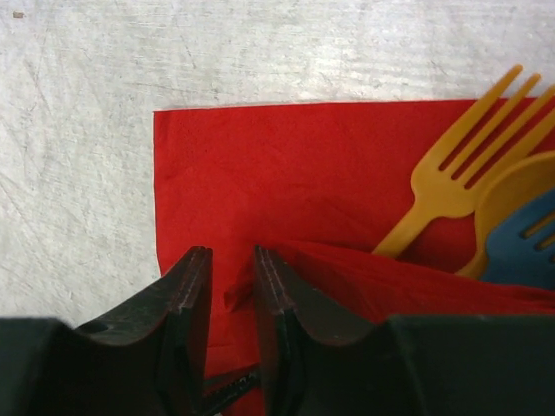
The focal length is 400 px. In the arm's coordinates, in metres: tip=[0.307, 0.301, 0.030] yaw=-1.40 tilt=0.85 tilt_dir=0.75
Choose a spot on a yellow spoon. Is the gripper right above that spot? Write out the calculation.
Yellow spoon: pixel (527, 179)
Where the gripper would land: (254, 236)
Error right in the picture ≈ 0.091 m
Error up in the picture ≈ 0.031 m
Picture right, in the arm's axes = (cos(yaw), sin(yaw)) = (cos(-1.40), sin(-1.40)) = (0.170, -0.985)
Picture up, in the arm's axes = (-sin(yaw), cos(yaw)) = (0.985, 0.170)
Move = error right · picture right + error up · picture up = 0.091 · (0.170, -0.985) + 0.031 · (0.985, 0.170) = (0.046, -0.084) m
Target = tip + move = (0.307, 0.301) + (0.046, -0.084) = (0.353, 0.217) m
Length of the move = √(0.046² + (-0.084)²) = 0.096 m
Lined up (within 0.02 m)? 0.096 ≥ 0.02, so no
